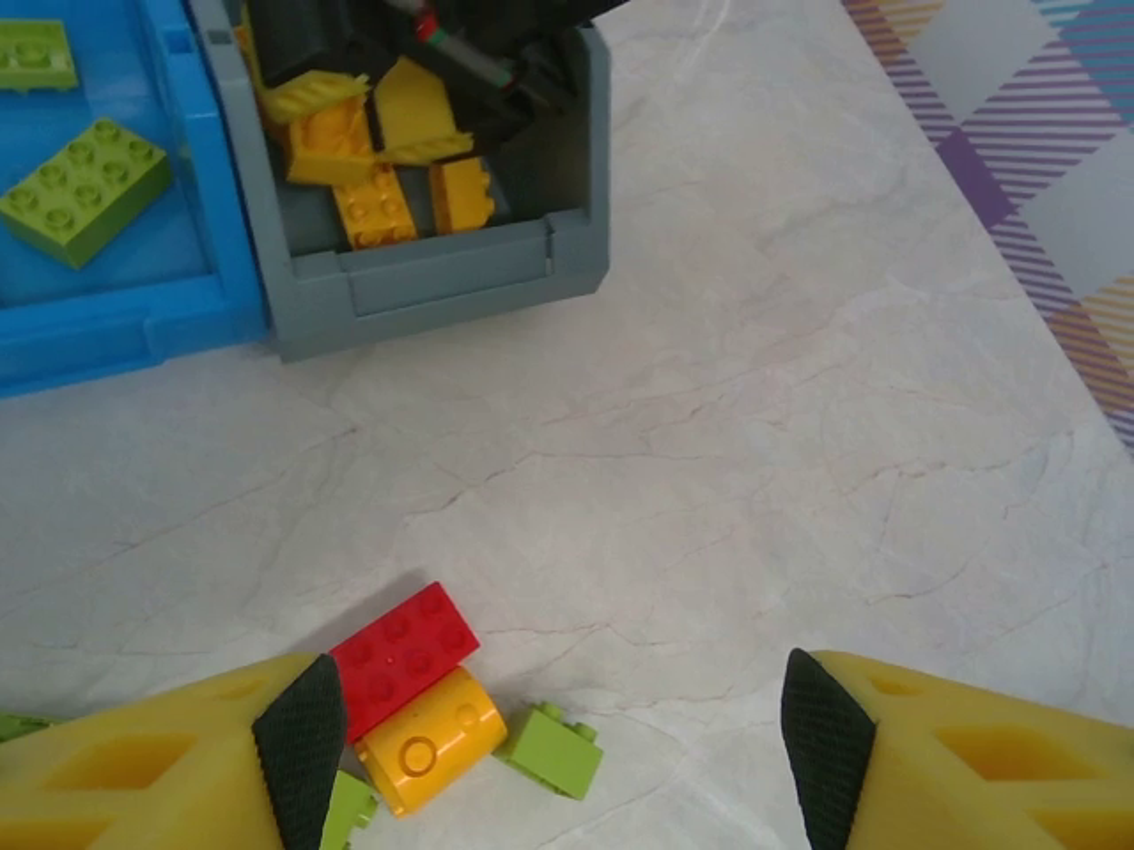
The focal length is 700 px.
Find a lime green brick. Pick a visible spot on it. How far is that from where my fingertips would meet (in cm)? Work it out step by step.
Where the fingertips would meet: at (562, 690), depth ≈ 9.3 cm
Lime green brick: at (557, 753), depth ≈ 25.4 cm
Forward = object depth - fingertip depth = 25.4 - 9.3 = 16.1 cm
Right of the fingertips ≈ -0.1 cm
Down from the fingertips ≈ 8.5 cm
Total distance = sqrt(forward^2 + right^2 + down^2) = sqrt(16.1^2 + (-0.1)^2 + 8.5^2) = 18.2 cm
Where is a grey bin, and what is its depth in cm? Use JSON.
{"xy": [541, 252], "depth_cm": 31.0}
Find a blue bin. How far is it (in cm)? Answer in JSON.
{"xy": [170, 291], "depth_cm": 25.1}
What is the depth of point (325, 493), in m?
0.296
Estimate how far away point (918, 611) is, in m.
0.364
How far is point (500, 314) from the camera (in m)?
0.324
